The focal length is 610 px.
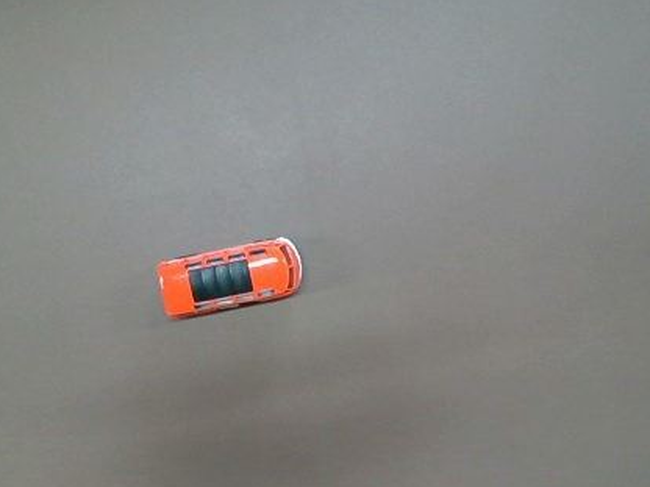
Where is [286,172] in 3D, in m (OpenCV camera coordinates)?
(-0.035, -0.062, 0.548)

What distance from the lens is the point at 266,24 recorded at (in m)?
0.54

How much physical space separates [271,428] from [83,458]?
18.0cm

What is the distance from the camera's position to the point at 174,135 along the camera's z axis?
0.54 m

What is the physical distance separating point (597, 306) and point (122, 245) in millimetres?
441

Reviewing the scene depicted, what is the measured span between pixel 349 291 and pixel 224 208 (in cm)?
13.6

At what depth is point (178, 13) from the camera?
535mm

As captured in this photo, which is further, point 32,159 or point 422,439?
point 422,439

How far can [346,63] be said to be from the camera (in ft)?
1.79

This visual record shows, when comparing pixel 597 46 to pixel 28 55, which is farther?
pixel 597 46

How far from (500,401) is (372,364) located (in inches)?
5.03

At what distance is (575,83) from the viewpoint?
0.56m

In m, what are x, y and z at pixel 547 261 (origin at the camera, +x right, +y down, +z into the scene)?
(0.204, 0.018, 0.567)

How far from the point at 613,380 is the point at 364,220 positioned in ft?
0.92

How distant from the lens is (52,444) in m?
0.54

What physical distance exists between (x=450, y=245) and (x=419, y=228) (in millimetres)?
33

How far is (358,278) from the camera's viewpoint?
0.56 meters

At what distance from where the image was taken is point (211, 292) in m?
0.50

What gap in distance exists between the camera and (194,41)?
53.7 centimetres

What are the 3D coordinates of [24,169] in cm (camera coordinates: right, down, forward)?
(-26.7, -6.6, 53.0)
